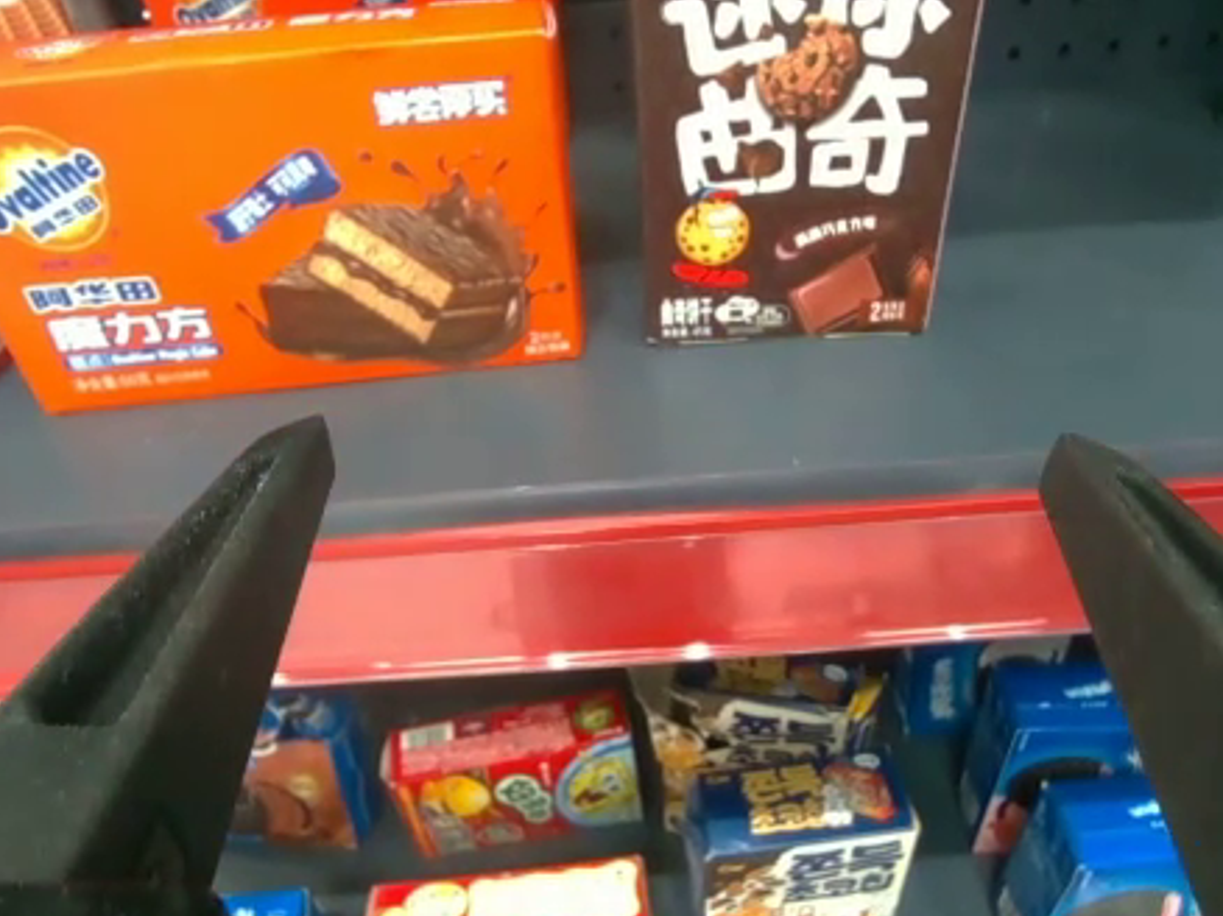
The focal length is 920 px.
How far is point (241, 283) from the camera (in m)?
0.254
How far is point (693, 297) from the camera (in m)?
0.268
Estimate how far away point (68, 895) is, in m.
0.065
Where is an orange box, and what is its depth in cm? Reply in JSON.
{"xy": [244, 202], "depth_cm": 23.8}
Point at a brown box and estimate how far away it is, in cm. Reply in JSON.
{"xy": [802, 90], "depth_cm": 23.2}
